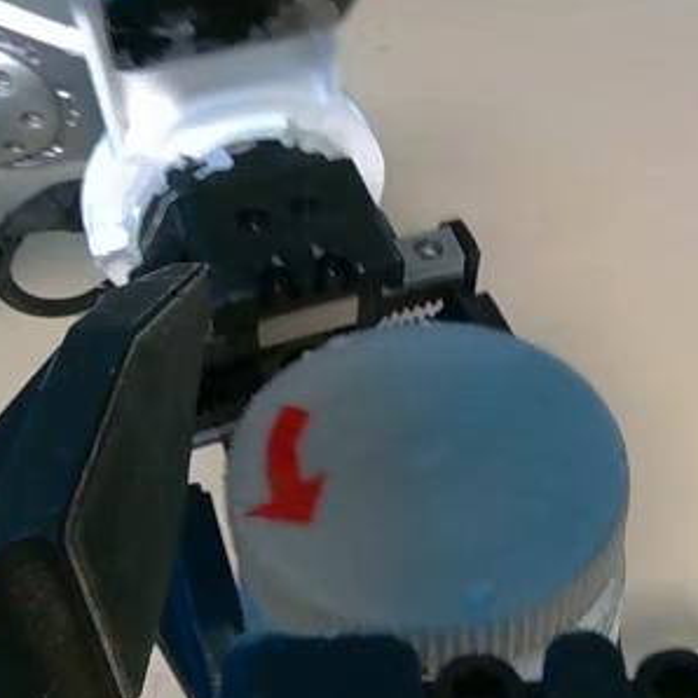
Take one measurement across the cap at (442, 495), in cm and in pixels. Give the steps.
True size ≈ 5.3 cm
Edge pixels: (228, 495), (628, 495)
Apparent size = 628 − 228 = 400 px
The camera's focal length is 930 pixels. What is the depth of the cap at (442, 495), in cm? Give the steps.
Depth = focal length × true size ÷ apparent size = 930 × 5.3 ÷ 400 = 12.3 cm
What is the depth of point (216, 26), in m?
0.172
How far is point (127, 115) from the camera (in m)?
0.199
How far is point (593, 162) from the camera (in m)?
0.511
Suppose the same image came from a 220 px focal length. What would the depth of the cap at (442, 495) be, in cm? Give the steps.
Depth = focal length × true size ÷ apparent size = 220 × 5.3 ÷ 400 = 2.9 cm
